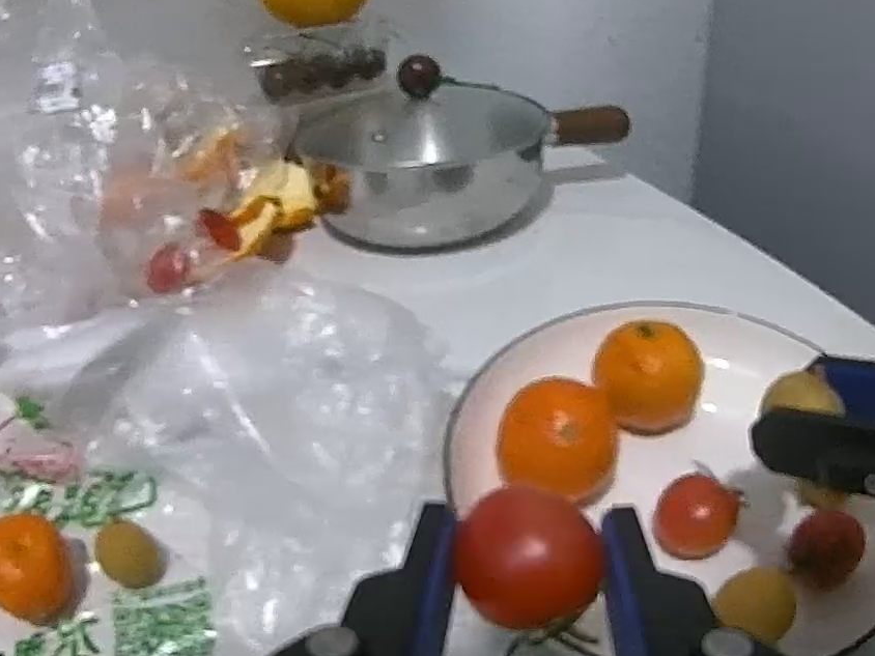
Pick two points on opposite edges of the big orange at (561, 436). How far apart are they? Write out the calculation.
True span: about 4.0 cm
Edge pixels: (501, 420), (617, 452)
Span in pixels = sqrt((617 - 501)^2 + (452 - 420)^2) = 120 px
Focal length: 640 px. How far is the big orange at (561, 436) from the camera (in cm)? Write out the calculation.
Distance = focal length * true span / span in pixels = 640 * 4.0 / 120 = 21.3 cm
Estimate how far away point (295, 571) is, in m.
0.190
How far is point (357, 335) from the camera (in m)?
0.221
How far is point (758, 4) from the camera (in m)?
0.571
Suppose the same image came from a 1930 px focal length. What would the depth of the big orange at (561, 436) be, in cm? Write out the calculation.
Distance = focal length * true span / span in pixels = 1930 * 4.0 / 120 = 64.3 cm
